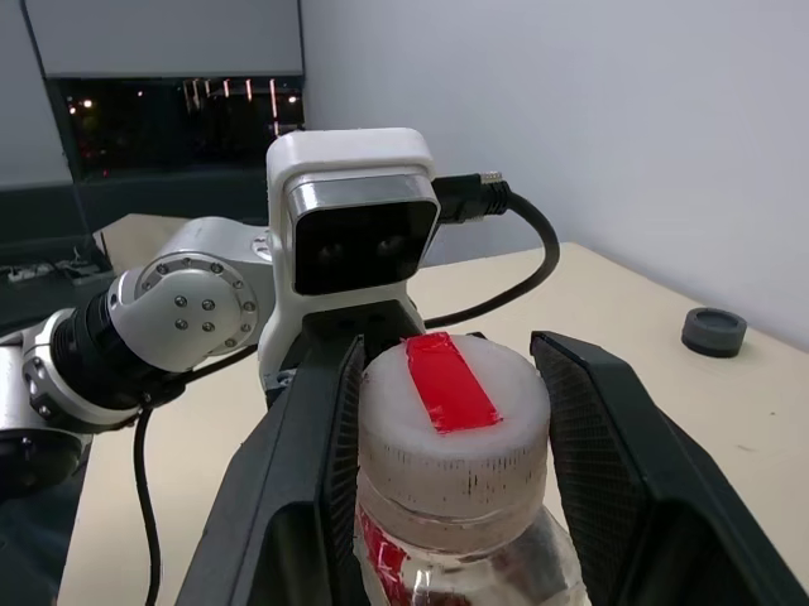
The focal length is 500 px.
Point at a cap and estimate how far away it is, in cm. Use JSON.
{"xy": [453, 424], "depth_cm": 8.2}
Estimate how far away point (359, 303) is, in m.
0.171
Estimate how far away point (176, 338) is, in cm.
23.2
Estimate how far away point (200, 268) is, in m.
0.226
